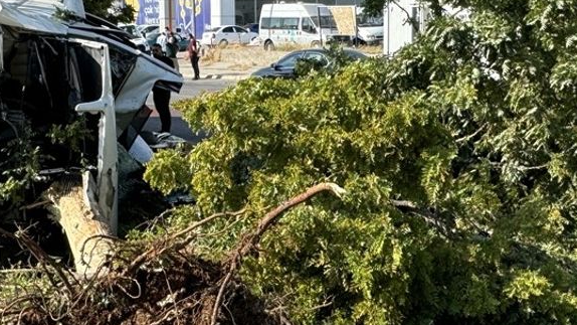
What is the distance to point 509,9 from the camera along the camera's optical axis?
750 cm

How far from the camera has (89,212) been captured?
681 cm

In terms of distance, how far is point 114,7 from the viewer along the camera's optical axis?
12.2 meters

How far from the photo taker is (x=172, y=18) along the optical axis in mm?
60933

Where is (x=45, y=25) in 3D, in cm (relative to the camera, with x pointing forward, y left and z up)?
(752, 204, 115)

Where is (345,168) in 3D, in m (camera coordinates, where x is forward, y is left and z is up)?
(5.46, -0.36, -0.04)

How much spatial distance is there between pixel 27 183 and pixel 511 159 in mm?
4030

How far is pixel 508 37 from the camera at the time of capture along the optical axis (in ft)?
23.7

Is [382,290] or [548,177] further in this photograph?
[548,177]

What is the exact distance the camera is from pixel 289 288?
518 cm

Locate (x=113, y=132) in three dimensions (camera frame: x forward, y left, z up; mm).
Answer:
(7402, 1461, 249)

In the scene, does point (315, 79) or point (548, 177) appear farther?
point (548, 177)

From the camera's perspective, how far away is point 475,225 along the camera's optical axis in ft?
19.4

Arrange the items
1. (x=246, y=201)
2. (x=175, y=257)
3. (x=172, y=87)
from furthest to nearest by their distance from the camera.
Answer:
(x=172, y=87)
(x=246, y=201)
(x=175, y=257)

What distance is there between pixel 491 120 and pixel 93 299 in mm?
4271

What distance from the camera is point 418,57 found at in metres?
7.89

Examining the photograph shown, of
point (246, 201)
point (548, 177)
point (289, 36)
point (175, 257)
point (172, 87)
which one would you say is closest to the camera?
point (175, 257)

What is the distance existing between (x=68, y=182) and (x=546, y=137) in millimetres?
3946

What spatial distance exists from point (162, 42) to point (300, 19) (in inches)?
786

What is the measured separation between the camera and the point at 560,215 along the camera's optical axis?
7.07 metres

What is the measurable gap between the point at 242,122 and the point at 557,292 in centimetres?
232

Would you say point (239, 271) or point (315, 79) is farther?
point (315, 79)

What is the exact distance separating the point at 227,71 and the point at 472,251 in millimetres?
29935
